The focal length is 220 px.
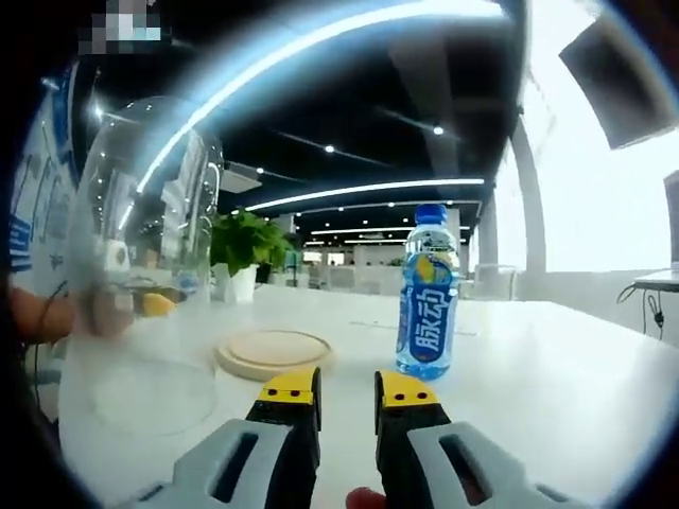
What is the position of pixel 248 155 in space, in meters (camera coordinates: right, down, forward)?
(-1.670, -1.777, 3.196)

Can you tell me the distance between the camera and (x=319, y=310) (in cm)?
67.3

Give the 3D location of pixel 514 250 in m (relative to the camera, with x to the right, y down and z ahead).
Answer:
(2.251, -0.141, 2.443)

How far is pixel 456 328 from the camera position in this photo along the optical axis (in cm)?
44.9

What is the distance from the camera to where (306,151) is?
10.597 feet

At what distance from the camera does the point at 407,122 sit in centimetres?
252.7

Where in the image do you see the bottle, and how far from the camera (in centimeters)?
(428, 292), 22.8 centimeters

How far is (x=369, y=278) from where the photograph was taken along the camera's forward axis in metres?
1.287

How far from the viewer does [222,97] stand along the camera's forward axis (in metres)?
1.621

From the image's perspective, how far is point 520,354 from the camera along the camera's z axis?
0.245 m

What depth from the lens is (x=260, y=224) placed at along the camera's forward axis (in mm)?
655

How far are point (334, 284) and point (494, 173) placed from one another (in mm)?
3573

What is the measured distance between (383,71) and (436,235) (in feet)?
8.245

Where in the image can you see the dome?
(138, 265)

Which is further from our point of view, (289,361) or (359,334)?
(359,334)

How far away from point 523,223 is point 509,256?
69.1 cm

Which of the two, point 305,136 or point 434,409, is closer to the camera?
point 434,409

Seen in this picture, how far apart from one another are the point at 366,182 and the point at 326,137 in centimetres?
140.9

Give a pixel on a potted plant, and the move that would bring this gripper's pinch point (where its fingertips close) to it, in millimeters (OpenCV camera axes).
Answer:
(246,255), offset (-318, -74, 500)

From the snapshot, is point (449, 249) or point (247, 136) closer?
point (449, 249)
